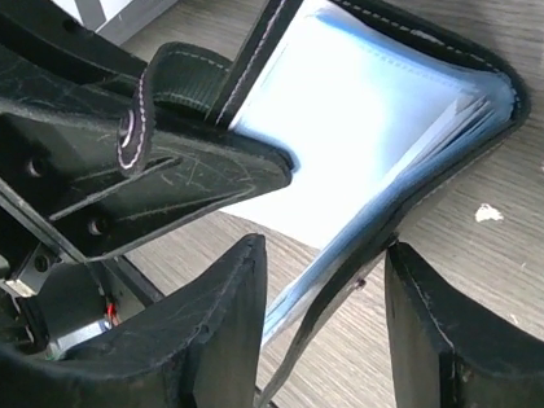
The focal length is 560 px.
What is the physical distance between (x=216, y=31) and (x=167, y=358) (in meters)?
0.223

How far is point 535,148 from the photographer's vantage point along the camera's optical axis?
0.514 ft

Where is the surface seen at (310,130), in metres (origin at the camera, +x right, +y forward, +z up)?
(0.012, 0.174, 0.023)

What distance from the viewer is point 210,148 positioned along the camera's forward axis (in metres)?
0.178

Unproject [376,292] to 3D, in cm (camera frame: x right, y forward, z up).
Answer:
(4.5, 23.6, -3.7)

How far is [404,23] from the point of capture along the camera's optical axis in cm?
14.2

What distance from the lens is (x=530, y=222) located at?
166mm

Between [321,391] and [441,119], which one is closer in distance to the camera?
[441,119]

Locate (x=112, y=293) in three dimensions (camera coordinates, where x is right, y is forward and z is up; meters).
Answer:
(-0.139, 0.514, -0.078)

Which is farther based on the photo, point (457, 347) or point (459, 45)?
point (459, 45)

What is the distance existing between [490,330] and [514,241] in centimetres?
10.2

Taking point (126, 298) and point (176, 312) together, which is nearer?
point (176, 312)

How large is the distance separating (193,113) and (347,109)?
50 millimetres

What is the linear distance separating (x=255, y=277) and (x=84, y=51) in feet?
0.338

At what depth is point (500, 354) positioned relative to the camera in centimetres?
7.1

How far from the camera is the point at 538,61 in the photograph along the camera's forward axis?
0.485 feet

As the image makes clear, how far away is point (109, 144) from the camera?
18.2cm

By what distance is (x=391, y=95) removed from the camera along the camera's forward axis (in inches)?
6.07

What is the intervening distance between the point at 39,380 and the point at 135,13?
27.0 centimetres

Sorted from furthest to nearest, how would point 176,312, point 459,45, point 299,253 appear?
point 299,253, point 459,45, point 176,312

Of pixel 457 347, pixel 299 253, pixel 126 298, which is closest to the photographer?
pixel 457 347

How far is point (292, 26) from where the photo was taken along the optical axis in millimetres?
145

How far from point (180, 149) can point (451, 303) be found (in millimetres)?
109
